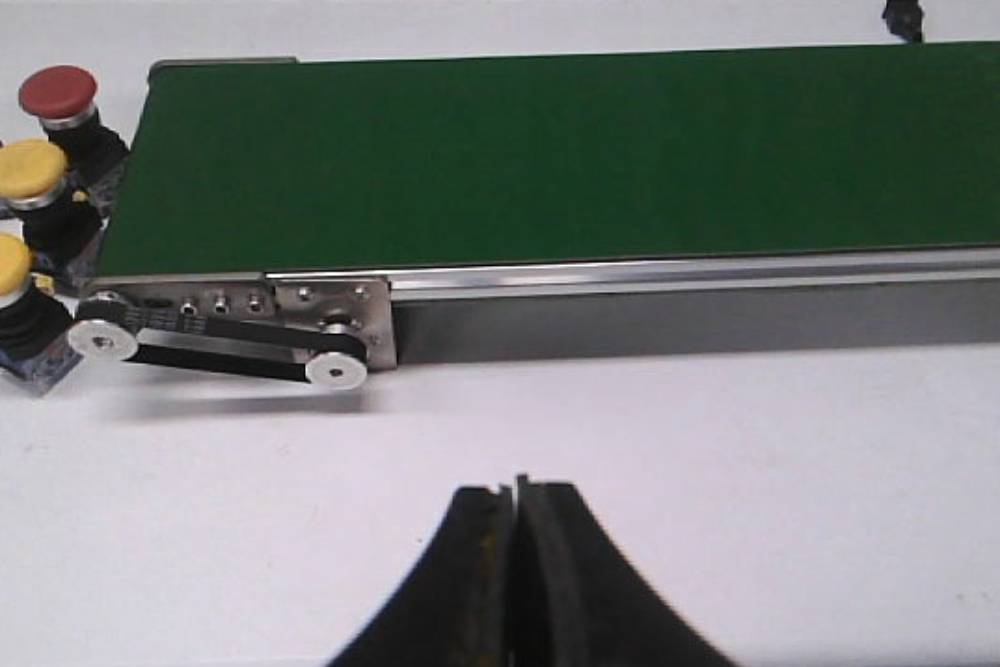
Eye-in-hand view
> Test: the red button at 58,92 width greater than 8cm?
no
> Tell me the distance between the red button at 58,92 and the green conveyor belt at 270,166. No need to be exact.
~12cm
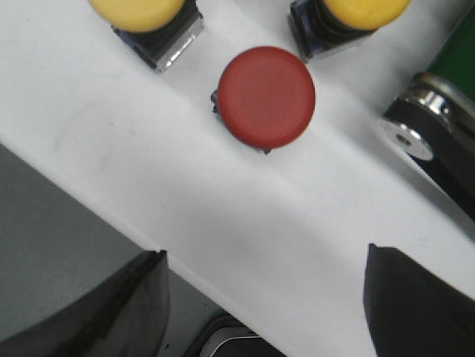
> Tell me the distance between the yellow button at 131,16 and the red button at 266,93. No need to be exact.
~6cm
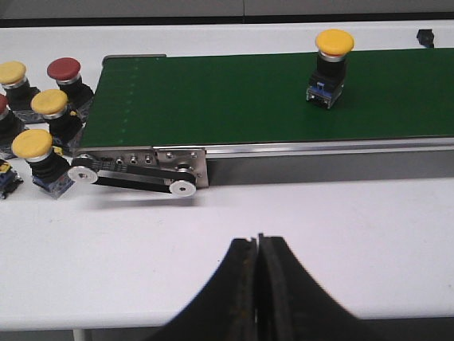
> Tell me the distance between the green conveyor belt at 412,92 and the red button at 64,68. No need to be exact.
~41cm
